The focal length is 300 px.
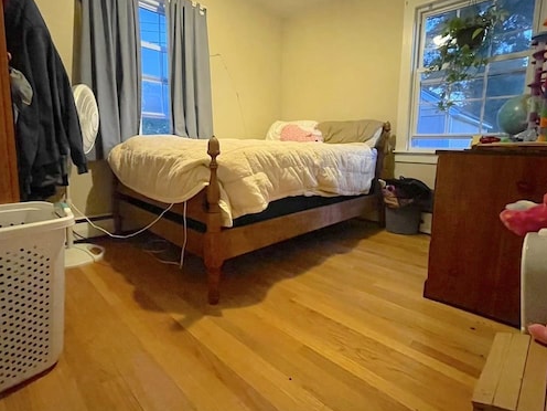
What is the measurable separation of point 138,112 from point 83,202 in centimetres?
78

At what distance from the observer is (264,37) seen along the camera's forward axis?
3.18m

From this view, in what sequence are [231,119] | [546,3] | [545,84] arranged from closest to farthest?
[545,84] < [546,3] < [231,119]

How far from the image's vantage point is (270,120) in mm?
3481

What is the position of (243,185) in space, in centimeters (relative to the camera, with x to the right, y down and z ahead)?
(-14, -10, 135)

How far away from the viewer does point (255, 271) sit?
5.81ft

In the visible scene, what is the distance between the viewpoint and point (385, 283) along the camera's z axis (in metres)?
1.63

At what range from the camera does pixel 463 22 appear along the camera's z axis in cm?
212

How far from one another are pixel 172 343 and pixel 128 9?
228 centimetres

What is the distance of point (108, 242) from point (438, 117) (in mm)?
2806

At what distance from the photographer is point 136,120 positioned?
2255 millimetres

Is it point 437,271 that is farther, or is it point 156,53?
point 156,53

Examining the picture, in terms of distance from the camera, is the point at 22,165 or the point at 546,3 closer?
the point at 22,165

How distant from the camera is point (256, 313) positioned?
1.33m

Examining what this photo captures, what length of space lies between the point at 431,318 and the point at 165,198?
4.36ft

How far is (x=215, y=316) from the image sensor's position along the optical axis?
4.27 ft

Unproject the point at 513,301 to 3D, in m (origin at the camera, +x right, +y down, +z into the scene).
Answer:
(0.97, 0.38, 1.24)

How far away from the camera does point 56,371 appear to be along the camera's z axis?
981 mm

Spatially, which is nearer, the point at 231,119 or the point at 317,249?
the point at 317,249

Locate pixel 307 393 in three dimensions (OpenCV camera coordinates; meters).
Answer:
(0.10, 0.55, 0.92)

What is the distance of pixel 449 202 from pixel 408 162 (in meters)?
1.37

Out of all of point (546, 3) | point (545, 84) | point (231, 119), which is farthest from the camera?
point (231, 119)

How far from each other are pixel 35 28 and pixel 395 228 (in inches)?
104
